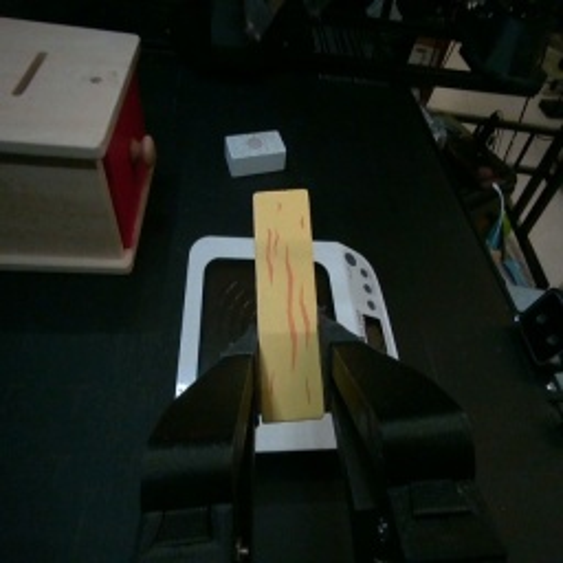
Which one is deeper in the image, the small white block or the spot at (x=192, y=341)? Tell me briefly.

The small white block is more distant.

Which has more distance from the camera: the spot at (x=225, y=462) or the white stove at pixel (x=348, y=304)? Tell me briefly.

That would be the white stove at pixel (x=348, y=304).

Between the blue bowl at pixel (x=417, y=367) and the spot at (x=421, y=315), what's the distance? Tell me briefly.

The camera can't see the blue bowl from here.

